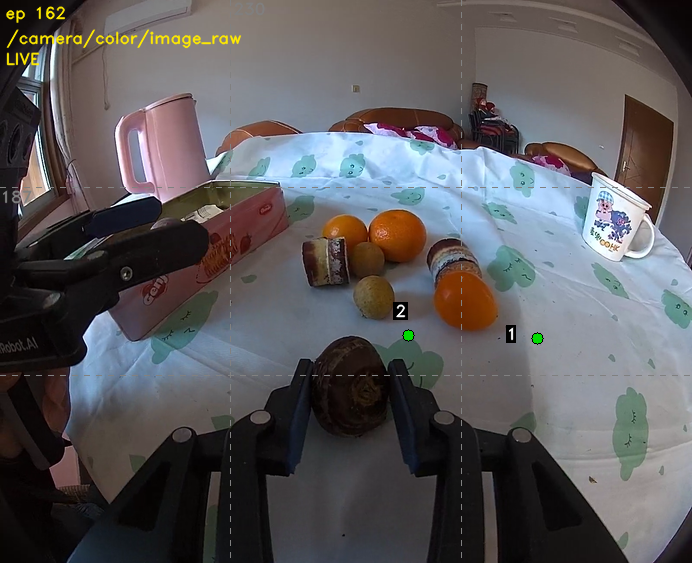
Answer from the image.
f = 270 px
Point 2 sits 153 mm from the camera.
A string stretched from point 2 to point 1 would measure 88 mm.
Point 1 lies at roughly 139 mm from the camera.
